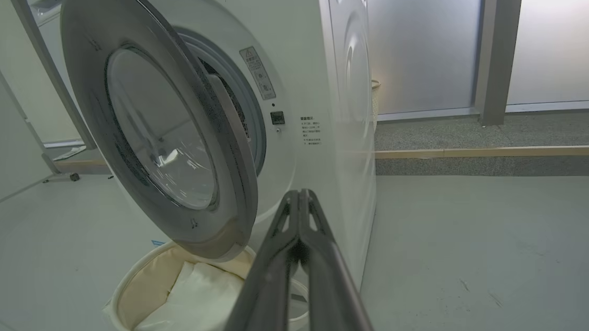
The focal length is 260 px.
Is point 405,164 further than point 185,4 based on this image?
Yes

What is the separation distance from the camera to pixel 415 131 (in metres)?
1.144

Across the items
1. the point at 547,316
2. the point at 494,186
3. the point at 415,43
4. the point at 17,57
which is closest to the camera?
the point at 547,316

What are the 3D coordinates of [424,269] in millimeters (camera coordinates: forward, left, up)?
(682, -348, -279)

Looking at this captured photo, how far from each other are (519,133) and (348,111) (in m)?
0.932

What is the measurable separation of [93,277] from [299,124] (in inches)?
38.49

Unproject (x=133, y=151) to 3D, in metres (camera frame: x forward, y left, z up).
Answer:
(0.589, 0.368, 0.032)

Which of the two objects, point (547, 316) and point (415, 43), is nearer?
point (547, 316)

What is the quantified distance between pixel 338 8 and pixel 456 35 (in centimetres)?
93.3

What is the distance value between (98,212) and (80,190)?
47.7cm

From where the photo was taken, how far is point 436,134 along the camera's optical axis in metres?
1.093

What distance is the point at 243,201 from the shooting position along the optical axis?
0.341m

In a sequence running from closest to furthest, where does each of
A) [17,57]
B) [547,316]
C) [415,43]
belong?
[547,316] → [415,43] → [17,57]

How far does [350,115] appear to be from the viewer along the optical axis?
49.5cm

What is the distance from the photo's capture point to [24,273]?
3.230ft

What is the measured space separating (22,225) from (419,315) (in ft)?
6.362

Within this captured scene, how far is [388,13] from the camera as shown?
3.519 ft

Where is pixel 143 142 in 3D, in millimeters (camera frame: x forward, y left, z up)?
(580, 340, 52)

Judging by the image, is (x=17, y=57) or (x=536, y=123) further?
(x=17, y=57)

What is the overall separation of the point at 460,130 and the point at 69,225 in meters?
1.890

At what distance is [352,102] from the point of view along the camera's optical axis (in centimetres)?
51.7

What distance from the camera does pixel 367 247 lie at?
746 millimetres

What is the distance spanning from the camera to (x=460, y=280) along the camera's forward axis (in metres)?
0.630
